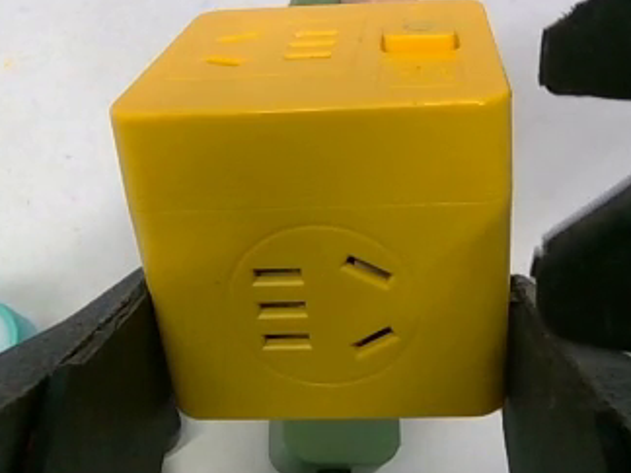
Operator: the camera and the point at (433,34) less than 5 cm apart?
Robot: No
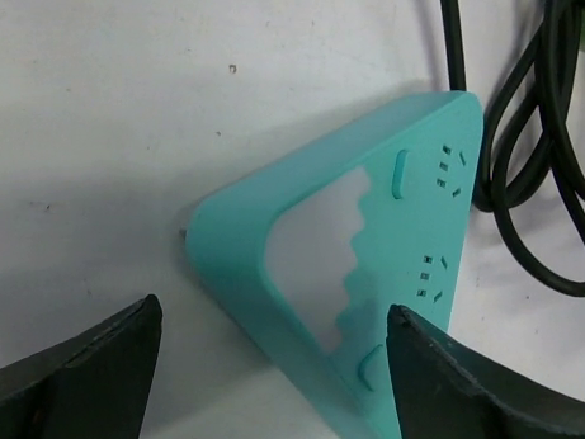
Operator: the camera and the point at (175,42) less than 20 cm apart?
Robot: Yes
